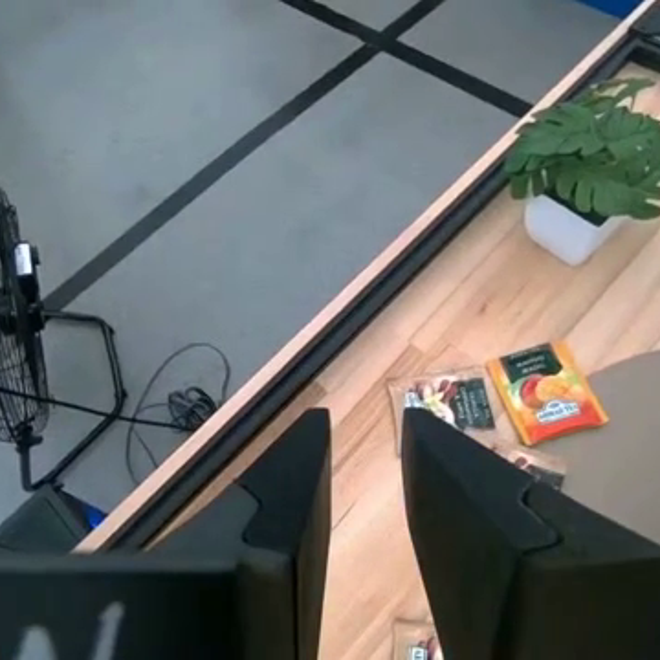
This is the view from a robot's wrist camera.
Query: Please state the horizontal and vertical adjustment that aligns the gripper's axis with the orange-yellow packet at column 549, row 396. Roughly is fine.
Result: right 168 millimetres / down 144 millimetres
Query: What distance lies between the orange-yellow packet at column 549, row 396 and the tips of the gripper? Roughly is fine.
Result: 385 millimetres
